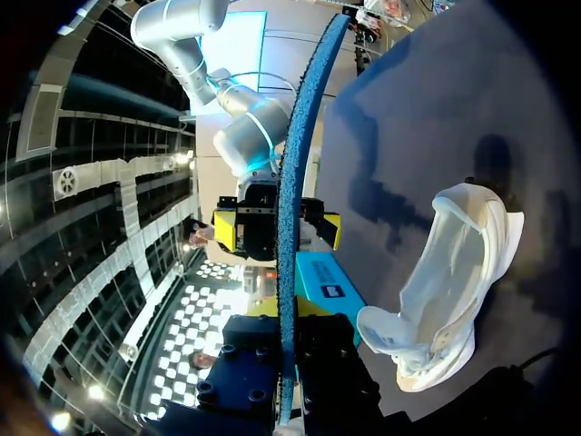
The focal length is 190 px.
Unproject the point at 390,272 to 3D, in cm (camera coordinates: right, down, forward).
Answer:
(20.6, 10.2, 34.1)

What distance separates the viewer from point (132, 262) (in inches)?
147.92

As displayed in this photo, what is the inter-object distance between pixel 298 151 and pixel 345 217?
22.56 inches

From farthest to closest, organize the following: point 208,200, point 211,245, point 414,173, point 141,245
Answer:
point 141,245 > point 211,245 > point 208,200 > point 414,173

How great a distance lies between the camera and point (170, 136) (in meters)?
5.073

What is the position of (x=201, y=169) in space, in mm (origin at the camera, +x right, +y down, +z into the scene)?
(-1029, -623, 2024)

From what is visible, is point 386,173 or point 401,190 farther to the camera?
point 386,173

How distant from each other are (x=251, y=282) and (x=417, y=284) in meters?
4.372

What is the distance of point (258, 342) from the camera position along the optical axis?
66 mm

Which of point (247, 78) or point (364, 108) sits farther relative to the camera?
point (247, 78)

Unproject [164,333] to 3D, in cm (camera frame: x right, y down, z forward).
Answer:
(-423.2, 378.9, 471.4)

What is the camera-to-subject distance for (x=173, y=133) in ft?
17.048

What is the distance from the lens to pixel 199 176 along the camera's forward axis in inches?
80.80

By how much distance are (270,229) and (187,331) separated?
23.080 ft

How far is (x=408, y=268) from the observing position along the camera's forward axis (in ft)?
0.946

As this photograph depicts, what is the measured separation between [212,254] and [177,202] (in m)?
4.610

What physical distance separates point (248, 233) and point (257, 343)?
19.9cm

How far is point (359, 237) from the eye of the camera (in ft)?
1.644

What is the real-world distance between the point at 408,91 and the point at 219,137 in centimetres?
39.9

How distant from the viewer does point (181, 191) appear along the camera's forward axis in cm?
642.4

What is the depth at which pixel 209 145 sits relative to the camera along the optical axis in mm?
1916

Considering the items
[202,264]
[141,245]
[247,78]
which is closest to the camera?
[247,78]

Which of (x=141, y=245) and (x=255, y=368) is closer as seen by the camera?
(x=255, y=368)
